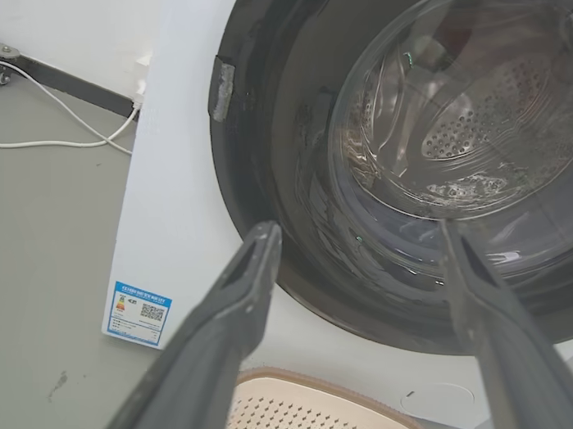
How far off is the small blue label at (138, 313) from pixel (307, 268)? Reply in plain English.
Estimated: 26.3 cm.
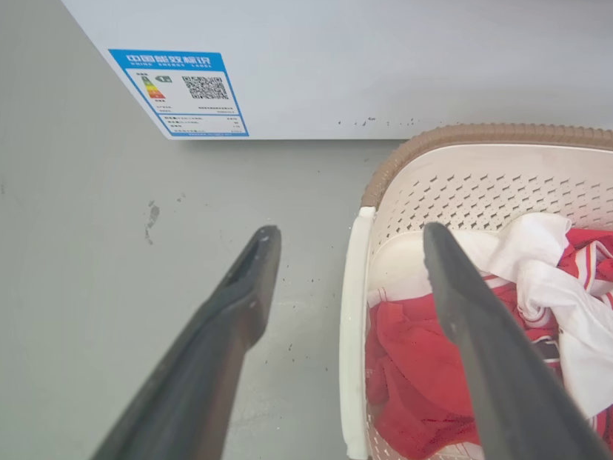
How far off is pixel (375, 310) from the printed sticker label at (179, 91)? Reply in plain English.
Estimated: 24.3 cm.
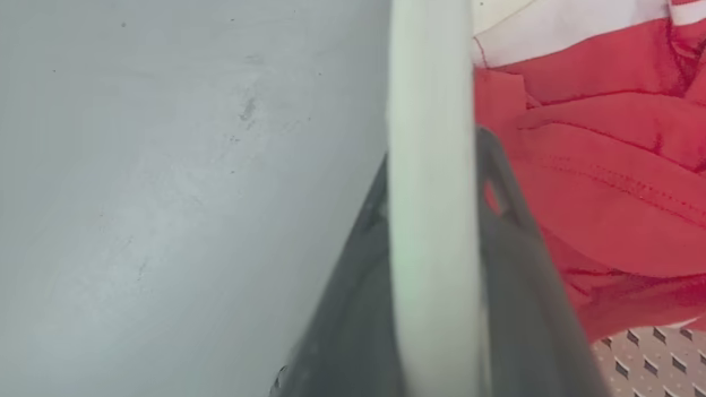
How far off is pixel (562, 3) from pixel (533, 51)? Reply in plain English.
Estimated: 2.4 cm.
